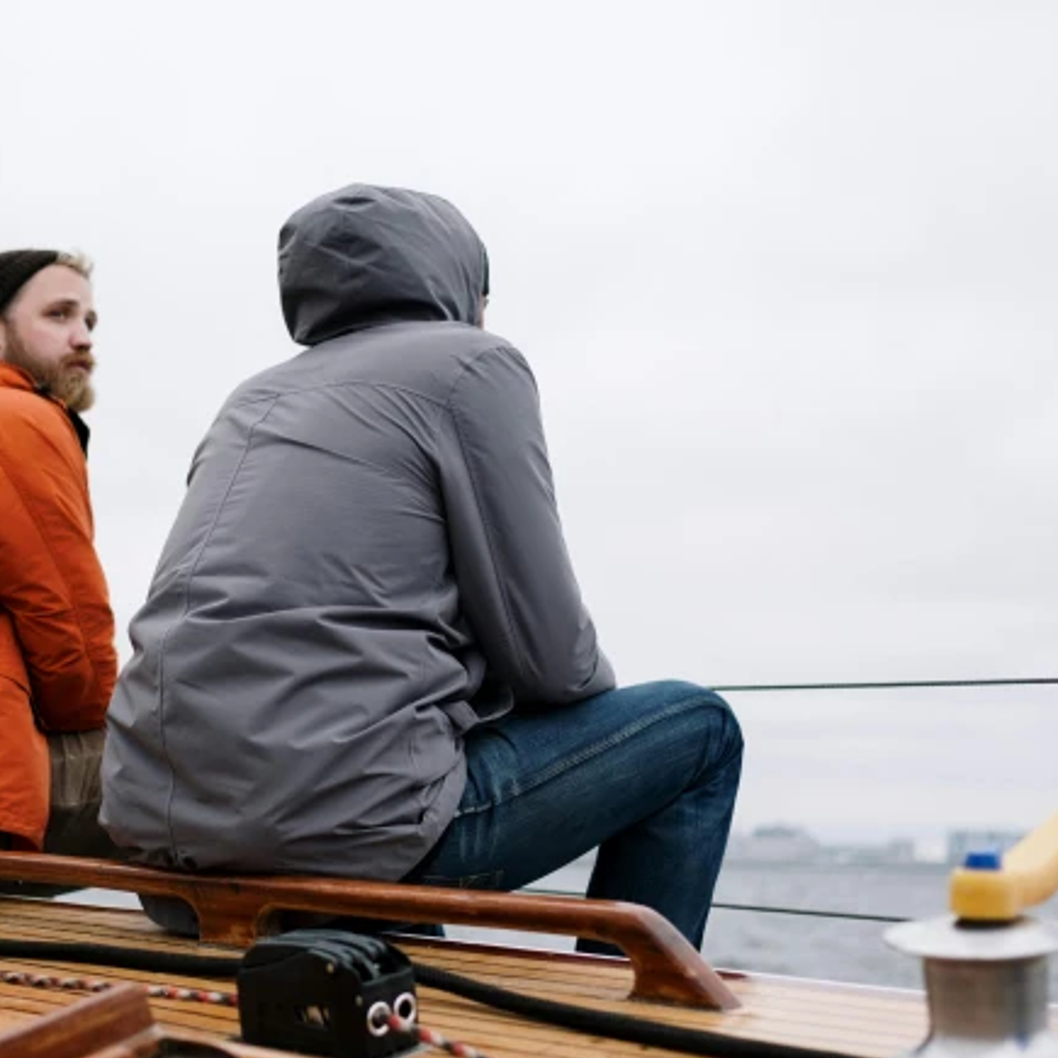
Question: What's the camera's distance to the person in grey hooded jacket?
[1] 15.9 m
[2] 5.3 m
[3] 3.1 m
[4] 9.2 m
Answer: [3]

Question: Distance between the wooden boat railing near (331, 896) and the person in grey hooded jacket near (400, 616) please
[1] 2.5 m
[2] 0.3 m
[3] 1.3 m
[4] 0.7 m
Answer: [2]

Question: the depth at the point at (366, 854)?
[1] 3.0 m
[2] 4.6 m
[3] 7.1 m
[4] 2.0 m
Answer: [1]

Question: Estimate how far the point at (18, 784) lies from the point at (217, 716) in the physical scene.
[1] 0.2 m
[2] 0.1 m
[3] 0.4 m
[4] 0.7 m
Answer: [4]

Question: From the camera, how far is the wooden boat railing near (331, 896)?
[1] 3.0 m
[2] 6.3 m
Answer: [1]

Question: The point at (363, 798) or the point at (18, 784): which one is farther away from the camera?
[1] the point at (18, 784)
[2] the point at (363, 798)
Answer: [1]

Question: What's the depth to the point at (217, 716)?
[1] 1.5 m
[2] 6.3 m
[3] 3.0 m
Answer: [3]

